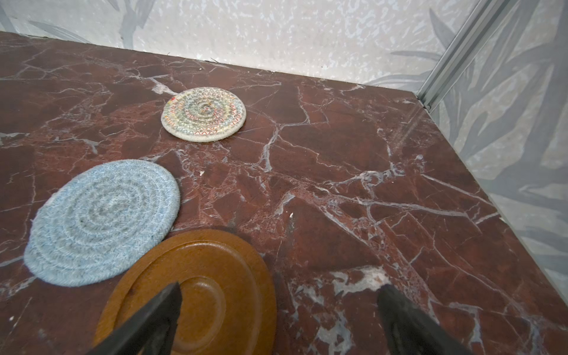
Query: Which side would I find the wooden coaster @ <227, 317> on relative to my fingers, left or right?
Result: left
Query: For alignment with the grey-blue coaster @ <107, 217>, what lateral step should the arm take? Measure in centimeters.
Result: 14 centimeters left
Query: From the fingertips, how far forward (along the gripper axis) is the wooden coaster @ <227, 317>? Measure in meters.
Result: 0.02 meters
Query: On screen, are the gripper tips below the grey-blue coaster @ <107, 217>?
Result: yes
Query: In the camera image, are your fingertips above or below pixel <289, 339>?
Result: above
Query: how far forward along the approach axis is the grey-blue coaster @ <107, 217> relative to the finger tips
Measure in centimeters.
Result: 7 centimeters
